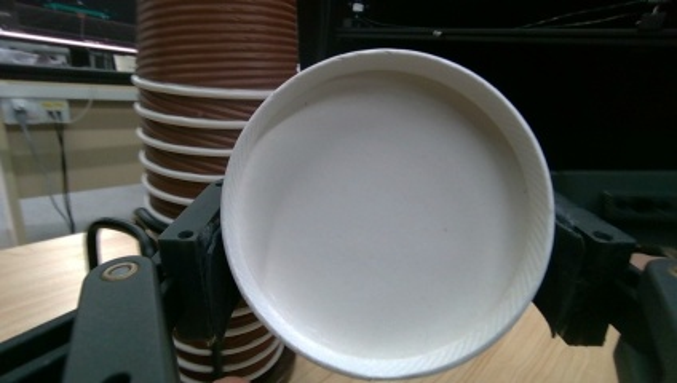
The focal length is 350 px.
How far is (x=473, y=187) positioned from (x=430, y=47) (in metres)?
1.13

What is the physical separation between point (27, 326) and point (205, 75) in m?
0.27

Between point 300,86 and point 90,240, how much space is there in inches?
6.99

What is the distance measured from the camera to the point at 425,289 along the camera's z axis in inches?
3.28

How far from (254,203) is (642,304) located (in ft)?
0.27

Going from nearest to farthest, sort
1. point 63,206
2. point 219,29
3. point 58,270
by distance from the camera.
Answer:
point 219,29
point 58,270
point 63,206

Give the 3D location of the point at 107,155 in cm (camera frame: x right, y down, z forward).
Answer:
(-91.0, -14.3, 135.6)

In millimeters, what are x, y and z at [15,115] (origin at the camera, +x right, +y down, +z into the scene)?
(-1043, -246, 1110)

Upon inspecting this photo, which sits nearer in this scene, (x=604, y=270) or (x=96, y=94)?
(x=604, y=270)

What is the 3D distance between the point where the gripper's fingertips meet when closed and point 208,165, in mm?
94

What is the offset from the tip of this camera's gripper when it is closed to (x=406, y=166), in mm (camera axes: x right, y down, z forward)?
(7, -14, -27)

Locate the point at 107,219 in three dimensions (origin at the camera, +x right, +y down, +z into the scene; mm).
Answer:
(-126, 15, 187)

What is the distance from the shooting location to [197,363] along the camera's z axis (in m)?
0.21

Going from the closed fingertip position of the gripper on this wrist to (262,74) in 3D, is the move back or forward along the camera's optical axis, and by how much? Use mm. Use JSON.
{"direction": "forward", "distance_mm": 54}

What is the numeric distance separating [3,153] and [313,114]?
1520 mm

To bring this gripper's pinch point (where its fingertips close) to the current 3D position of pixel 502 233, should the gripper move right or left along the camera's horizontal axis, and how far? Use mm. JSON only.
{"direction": "right", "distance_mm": 29}

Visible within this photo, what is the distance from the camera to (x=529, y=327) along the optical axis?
1.110ft

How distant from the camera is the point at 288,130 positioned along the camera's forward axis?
86mm

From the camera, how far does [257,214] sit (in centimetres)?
8.5

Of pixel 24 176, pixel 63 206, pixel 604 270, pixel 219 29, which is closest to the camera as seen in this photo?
pixel 604 270

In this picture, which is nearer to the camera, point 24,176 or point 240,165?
point 240,165

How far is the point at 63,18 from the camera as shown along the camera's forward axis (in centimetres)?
139.1

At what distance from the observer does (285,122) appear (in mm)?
85

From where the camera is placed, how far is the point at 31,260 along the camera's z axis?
35.3cm

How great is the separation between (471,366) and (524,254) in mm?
254

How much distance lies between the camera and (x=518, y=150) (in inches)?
3.18

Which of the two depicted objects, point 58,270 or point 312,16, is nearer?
point 58,270
